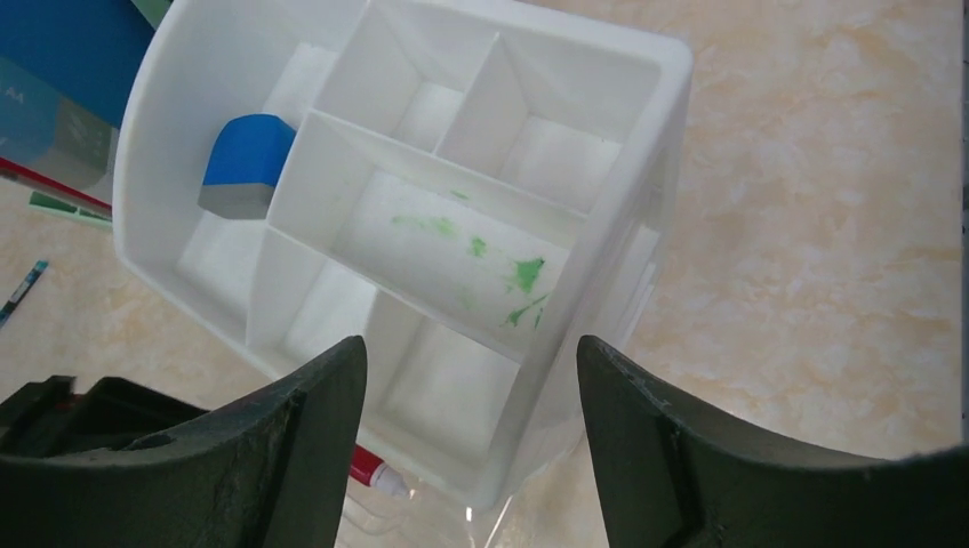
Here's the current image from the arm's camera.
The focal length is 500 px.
which side of the image does the blue-and-grey eraser at pixel x=254, y=142 need to move toward to line up with the gripper?
right

In the photo, does the blue-and-grey eraser at pixel x=254, y=142 lie right or left of the white organizer at pixel x=465, y=223?
left

